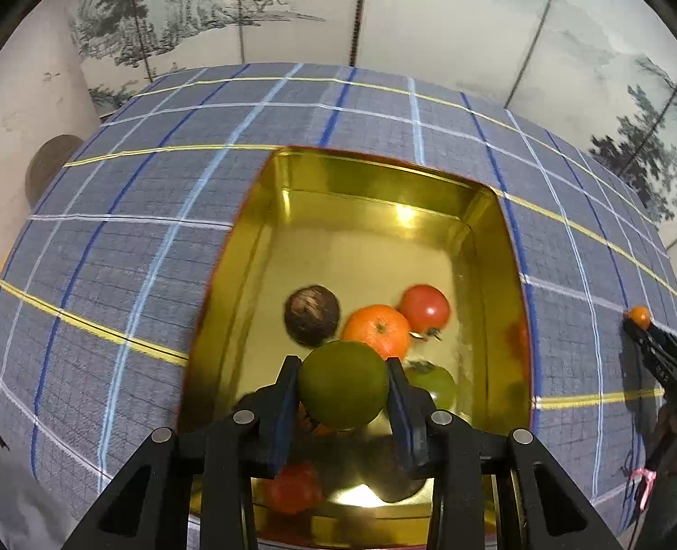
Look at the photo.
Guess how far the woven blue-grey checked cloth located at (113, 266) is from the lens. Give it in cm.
It's 18 cm away.
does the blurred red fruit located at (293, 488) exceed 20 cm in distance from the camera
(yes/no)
no
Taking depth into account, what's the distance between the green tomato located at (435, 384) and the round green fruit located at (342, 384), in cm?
Roughly 6 cm.
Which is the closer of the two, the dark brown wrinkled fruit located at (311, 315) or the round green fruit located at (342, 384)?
The round green fruit is closer to the camera.
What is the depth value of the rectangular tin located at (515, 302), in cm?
Its depth is about 15 cm.
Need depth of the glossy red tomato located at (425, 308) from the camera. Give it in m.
It's 0.16 m away.
